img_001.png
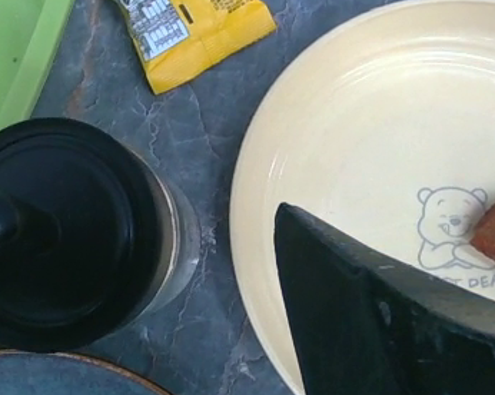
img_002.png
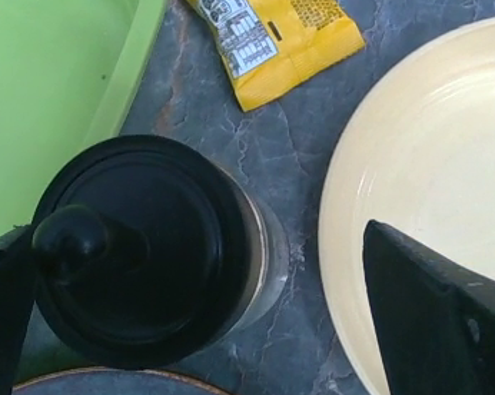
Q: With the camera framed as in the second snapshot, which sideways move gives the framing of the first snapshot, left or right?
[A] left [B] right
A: [B] right
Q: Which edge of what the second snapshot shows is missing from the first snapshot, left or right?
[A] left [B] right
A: [A] left
